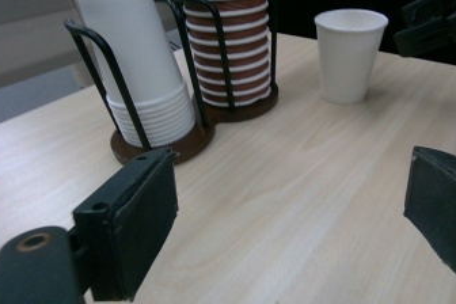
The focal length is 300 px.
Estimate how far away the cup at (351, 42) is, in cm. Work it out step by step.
Physical span ≈ 10.8 cm
Edges: (351, 8), (351, 103)
Span in pixels = 103 - 8 = 95 px
Depth = focal length × physical span / span in pixels = 300 × 10.8 / 95 = 34.1 cm
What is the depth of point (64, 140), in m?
0.33
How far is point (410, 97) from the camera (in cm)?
35.4
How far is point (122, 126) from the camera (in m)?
0.28
